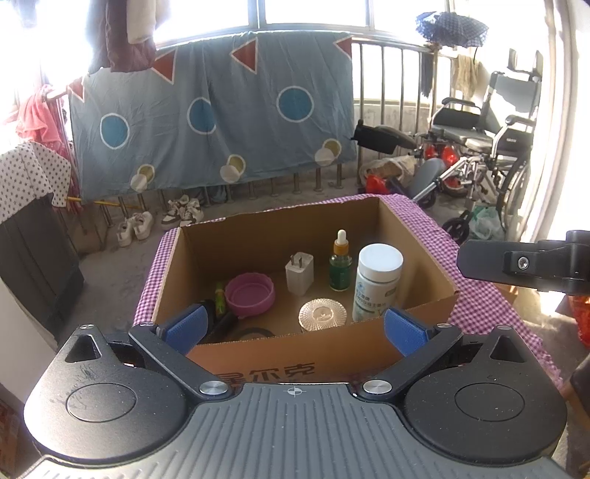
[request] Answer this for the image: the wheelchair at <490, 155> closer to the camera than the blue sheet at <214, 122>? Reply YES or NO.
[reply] YES.
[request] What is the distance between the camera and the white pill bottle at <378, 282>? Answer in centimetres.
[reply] 28.5
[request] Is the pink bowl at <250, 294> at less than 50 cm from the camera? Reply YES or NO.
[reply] YES.
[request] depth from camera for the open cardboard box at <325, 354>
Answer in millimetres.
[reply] 242
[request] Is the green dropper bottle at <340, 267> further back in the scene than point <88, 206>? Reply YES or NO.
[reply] NO.
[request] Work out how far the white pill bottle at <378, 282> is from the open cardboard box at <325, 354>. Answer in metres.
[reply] 0.097
